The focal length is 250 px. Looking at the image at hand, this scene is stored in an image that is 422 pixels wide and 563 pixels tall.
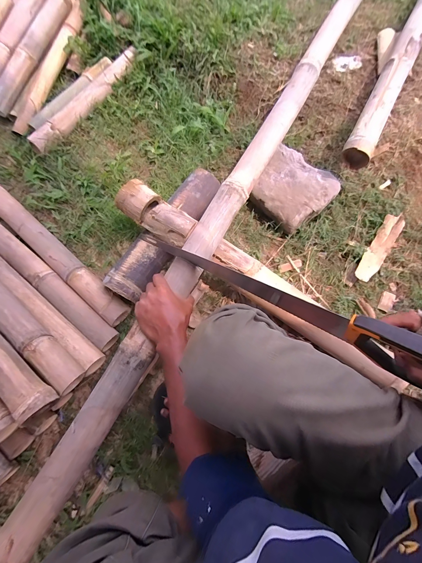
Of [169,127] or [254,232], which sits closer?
[254,232]

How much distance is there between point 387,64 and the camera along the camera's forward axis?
0.709 metres

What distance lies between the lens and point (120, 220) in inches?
28.94

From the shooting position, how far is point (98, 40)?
3.134 feet

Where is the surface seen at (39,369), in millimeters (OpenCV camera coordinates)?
(-360, 184, 535)

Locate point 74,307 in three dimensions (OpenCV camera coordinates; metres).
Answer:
(-0.354, 0.067, 0.658)

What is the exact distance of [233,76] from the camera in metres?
0.881

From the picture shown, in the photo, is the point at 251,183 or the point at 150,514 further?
the point at 251,183

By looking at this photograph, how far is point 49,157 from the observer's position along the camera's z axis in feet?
2.772

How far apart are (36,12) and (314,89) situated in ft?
3.123

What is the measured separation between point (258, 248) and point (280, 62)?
65.9 cm

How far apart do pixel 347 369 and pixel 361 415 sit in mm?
46

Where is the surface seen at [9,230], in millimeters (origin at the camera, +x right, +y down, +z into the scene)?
(-600, -153, 757)

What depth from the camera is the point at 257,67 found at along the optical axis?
87.4 centimetres

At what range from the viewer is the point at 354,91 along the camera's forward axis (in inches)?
31.70

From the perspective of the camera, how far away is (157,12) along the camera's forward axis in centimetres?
94.8

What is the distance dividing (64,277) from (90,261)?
0.096 metres

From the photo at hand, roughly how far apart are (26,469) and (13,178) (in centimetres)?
84.7

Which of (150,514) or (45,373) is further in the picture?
(45,373)

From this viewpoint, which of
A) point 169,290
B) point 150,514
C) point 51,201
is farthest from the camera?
point 51,201

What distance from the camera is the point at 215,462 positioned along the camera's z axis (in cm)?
29.2

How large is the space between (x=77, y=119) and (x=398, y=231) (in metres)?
1.058

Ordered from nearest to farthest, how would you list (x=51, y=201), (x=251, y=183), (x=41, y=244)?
1. (x=251, y=183)
2. (x=41, y=244)
3. (x=51, y=201)
